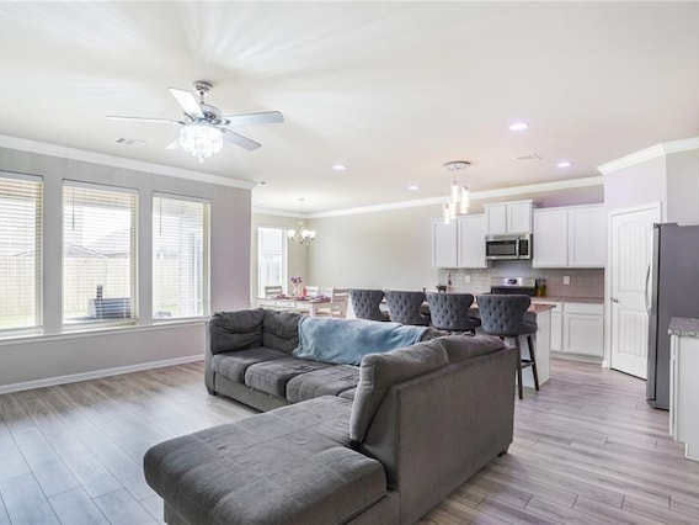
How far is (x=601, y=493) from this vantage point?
8.08 feet

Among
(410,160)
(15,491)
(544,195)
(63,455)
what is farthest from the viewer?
(544,195)

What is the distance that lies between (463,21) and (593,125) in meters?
2.35

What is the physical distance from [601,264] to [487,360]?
419 cm

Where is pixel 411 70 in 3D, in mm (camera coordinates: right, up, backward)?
(421, 1311, -2802)

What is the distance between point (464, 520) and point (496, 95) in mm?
2911

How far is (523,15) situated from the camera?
222 centimetres

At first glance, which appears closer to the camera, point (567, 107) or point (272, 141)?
point (567, 107)

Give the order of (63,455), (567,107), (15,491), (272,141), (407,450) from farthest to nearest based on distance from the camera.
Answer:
(272,141), (567,107), (63,455), (15,491), (407,450)

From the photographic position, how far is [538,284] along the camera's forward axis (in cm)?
667

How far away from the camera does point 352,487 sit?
1694 millimetres

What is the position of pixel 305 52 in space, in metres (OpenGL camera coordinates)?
(-0.28, 1.32, -2.55)

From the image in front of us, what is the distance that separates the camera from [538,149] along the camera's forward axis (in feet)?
15.4

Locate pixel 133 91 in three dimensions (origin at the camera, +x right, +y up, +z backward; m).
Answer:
(-1.68, 1.33, -3.09)

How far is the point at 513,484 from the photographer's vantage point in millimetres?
2537

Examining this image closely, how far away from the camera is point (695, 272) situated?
379cm

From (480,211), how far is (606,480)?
5.32m

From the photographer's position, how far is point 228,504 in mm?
1502

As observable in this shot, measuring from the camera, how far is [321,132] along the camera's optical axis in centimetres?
408

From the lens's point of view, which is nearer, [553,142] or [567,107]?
[567,107]

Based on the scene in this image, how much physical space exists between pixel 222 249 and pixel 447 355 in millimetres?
4494

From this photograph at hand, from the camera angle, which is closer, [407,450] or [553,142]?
[407,450]

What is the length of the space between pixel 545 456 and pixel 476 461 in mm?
686
